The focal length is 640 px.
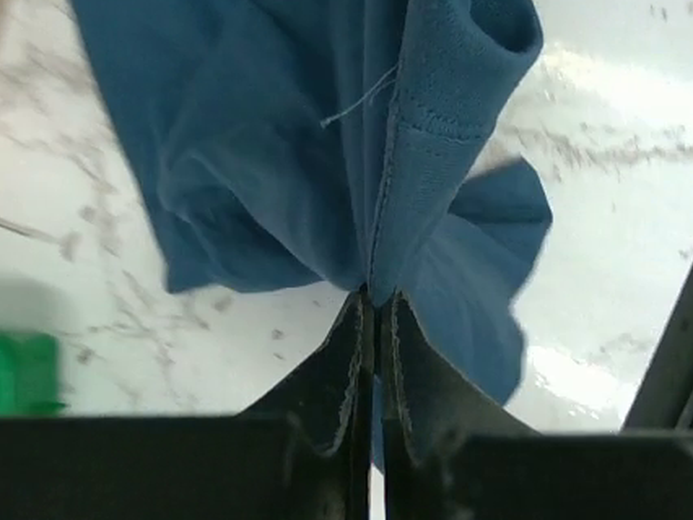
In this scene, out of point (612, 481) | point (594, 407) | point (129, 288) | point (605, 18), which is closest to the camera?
point (612, 481)

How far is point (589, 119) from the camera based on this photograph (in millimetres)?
307

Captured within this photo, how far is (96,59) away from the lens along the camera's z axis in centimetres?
34.3

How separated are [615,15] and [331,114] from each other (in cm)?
14.9

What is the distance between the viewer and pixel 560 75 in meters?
0.307

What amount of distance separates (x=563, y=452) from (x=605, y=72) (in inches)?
12.26

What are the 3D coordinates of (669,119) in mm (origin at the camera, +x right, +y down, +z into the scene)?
(159, -69, 301)

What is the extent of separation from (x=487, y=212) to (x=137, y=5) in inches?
8.38

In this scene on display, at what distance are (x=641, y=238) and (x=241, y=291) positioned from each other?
20.6cm

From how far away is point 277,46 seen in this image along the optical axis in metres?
0.317

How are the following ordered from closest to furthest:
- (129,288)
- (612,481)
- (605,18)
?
(612,481)
(605,18)
(129,288)

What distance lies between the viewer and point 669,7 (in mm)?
295

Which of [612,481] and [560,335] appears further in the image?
[560,335]

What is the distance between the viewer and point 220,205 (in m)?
0.331

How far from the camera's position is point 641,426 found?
32.2 centimetres

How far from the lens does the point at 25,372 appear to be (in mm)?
325

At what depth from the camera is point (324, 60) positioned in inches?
12.43

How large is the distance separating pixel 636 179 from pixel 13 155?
33.3 centimetres

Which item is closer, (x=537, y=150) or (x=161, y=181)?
(x=537, y=150)

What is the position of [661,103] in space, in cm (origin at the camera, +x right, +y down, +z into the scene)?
(15.5, -7.7, 30.1)

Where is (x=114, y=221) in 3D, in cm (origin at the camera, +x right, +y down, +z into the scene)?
(-12.6, -2.1, 35.4)

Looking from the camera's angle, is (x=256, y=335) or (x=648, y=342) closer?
(x=648, y=342)

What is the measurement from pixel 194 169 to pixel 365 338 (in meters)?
0.234
